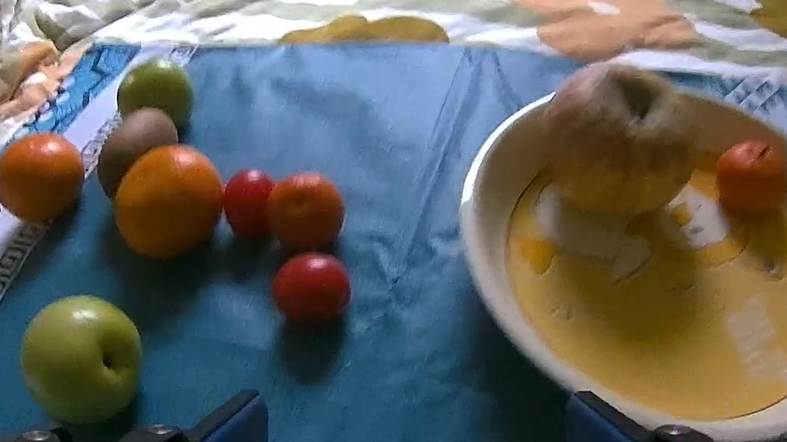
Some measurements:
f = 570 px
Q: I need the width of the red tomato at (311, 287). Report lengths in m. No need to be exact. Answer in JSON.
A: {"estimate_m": 0.03}
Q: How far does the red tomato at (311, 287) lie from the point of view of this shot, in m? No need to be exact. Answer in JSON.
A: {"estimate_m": 0.23}
